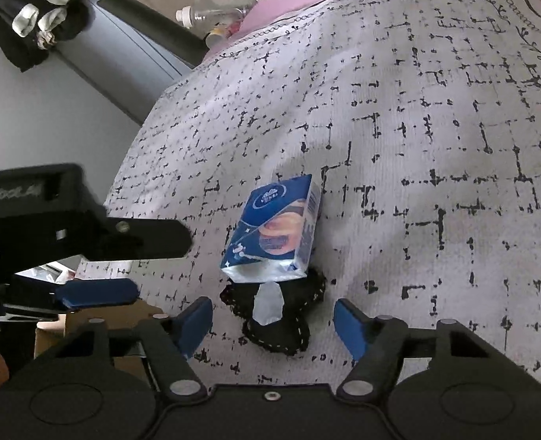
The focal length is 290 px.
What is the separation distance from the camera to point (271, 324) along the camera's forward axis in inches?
6.25

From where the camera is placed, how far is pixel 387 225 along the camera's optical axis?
0.162 meters

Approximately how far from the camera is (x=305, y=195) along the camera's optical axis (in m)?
0.180

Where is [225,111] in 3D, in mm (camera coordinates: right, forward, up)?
(-62, 383, 149)

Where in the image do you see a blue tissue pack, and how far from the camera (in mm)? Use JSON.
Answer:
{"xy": [275, 232], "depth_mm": 167}

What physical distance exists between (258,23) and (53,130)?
1205 mm

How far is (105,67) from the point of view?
1.199 meters

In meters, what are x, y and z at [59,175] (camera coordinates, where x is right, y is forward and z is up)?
(-0.065, 0.073, 0.014)

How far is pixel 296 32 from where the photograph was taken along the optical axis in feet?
1.288

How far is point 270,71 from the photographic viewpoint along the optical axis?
0.369 m

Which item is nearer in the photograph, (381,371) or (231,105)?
(381,371)

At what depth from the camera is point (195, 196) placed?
12.13 inches

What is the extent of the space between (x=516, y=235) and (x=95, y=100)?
1.775 meters

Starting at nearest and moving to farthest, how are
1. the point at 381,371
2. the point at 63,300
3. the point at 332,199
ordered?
the point at 381,371
the point at 63,300
the point at 332,199

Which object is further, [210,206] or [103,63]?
[103,63]

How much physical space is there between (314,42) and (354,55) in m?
0.103

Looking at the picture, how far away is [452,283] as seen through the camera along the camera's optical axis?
4.96 inches

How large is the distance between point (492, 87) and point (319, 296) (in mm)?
198
